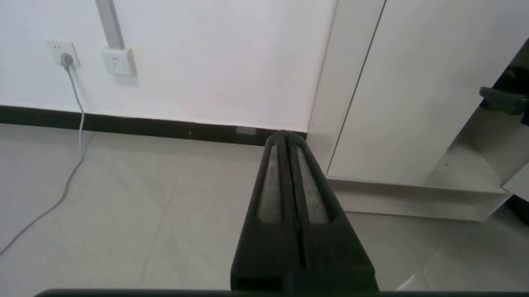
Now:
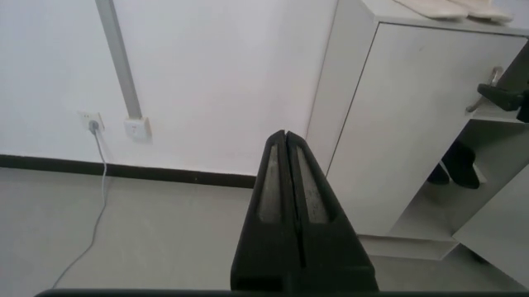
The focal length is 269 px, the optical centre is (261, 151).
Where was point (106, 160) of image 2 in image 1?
[84, 108]
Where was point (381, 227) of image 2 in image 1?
[418, 170]
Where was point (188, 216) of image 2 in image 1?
[181, 172]
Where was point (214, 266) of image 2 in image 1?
[212, 225]
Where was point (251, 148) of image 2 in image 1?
[255, 90]
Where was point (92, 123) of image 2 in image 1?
[64, 56]
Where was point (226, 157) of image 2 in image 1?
[226, 103]
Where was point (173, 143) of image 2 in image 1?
[163, 84]
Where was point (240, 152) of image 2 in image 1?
[243, 95]
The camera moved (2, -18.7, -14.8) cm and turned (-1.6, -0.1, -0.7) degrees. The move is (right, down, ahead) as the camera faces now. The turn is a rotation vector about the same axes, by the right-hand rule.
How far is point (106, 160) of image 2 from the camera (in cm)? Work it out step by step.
In image 1: (84, 108)
Lens distortion: small
Corrected for the turn = (84, 108) rotated by (1.6, 0.1, 0.7) degrees = (84, 98)
Shift in y = 98 − 160 = -62 px
Pixels from centre = 98 − 151 = -53 px
Depth = (focal length × move down − pixels from centre × move ahead) / shift = (269 × (-18.7) − (-53) × (-14.8)) / (-62) = (-5030.3 − 784.4) / (-62) = -5814.7 / (-62) = 93.8 cm
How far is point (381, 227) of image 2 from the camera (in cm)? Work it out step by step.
In image 1: (418, 170)
Lens distortion: small
Corrected for the turn = (418, 170) rotated by (1.6, 0.1, 0.7) degrees = (418, 164)
Shift in y = 164 − 227 = -63 px
Pixels from centre = 164 − 151 = 13 px
Depth = (focal length × move down − pixels from centre × move ahead) / shift = (269 × (-18.7) − 13 × (-14.8)) / (-63) = (-5030.3 − (-192.4)) / (-63) = -4837.9 / (-63) = 76.8 cm
